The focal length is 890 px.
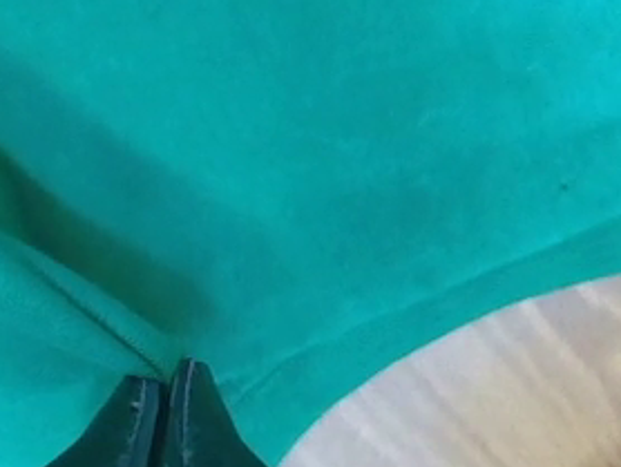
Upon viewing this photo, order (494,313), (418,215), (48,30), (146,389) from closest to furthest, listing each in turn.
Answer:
(146,389), (48,30), (418,215), (494,313)

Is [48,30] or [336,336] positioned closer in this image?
[48,30]

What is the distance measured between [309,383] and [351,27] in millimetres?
77

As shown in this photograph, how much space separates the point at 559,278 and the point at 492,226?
0.080 ft

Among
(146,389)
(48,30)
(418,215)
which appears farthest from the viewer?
(418,215)

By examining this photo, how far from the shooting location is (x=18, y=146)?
6.26 inches

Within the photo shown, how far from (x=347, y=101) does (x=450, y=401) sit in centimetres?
8.4

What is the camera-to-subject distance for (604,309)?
207 millimetres

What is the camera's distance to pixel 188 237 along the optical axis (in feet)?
0.551

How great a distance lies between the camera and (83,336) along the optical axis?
0.551ft

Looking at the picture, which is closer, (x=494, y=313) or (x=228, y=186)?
(x=228, y=186)

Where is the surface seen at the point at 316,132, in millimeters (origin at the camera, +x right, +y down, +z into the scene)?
(1, -18, 164)

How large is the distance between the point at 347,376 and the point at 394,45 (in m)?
0.073

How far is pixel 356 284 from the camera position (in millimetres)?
175

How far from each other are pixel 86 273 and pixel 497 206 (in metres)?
0.081

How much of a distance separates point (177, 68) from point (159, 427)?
0.071m

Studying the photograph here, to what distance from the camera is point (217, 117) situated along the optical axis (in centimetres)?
16.0

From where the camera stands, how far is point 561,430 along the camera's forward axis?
22.1cm

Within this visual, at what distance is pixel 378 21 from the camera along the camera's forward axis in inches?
6.19

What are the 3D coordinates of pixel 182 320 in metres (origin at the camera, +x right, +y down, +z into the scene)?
(-0.026, 0.017, 0.174)

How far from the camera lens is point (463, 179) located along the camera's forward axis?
0.172m

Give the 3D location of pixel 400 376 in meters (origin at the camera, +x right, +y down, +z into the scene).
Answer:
(0.020, 0.033, 0.205)

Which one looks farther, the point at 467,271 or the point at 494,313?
the point at 494,313
